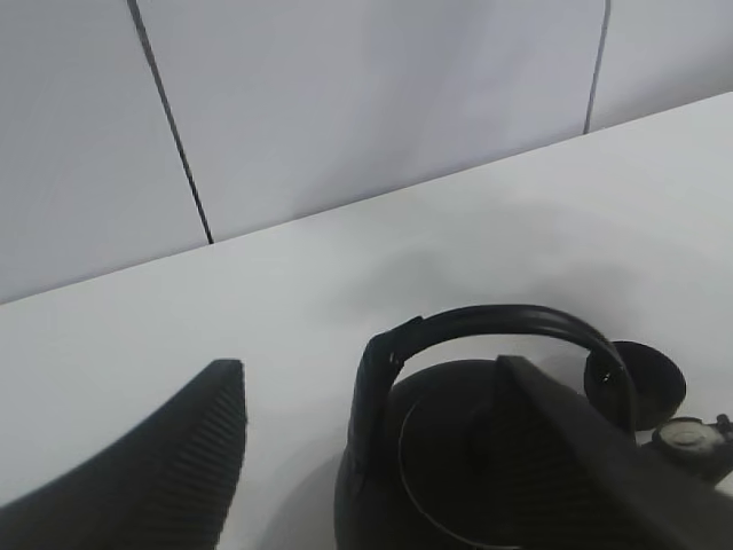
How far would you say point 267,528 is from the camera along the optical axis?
0.294 meters

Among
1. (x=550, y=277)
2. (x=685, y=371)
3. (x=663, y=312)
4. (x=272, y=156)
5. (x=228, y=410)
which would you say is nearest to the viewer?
(x=228, y=410)

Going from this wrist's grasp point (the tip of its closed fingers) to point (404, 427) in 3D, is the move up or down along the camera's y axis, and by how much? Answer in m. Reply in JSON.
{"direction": "down", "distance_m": 0.042}

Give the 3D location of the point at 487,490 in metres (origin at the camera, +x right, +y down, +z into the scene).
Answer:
(0.044, 0.087, 0.205)

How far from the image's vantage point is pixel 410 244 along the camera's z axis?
0.470 meters

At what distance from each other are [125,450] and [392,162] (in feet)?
1.525

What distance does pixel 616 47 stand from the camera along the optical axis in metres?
0.562

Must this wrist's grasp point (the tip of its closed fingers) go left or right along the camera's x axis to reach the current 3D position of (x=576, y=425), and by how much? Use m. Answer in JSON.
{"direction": "right", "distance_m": 0.033}

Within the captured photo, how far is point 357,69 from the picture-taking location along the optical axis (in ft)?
1.496

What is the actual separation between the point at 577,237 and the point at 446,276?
0.373 feet

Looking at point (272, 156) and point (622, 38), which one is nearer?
point (272, 156)

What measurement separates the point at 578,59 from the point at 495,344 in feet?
1.065

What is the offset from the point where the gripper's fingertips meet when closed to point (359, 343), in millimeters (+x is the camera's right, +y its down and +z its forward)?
(-4, 32, 268)

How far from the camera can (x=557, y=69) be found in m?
0.546

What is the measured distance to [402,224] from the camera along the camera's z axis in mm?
494

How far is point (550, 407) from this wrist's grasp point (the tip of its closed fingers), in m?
0.041

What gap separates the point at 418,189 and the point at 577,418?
17.82 inches

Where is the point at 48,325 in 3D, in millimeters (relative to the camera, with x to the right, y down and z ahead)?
(-241, 58, 436)

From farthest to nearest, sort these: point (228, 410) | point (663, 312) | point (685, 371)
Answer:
point (663, 312)
point (685, 371)
point (228, 410)

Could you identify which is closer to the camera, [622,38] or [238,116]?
[238,116]

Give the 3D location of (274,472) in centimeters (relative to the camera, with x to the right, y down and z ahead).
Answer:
(-5.1, 12.5, 31.9)

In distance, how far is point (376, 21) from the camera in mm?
438

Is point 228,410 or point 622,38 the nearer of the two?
point 228,410

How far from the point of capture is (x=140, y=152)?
1.386ft

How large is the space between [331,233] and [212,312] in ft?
0.408

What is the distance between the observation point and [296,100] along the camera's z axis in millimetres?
448

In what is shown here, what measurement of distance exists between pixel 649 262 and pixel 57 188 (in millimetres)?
438
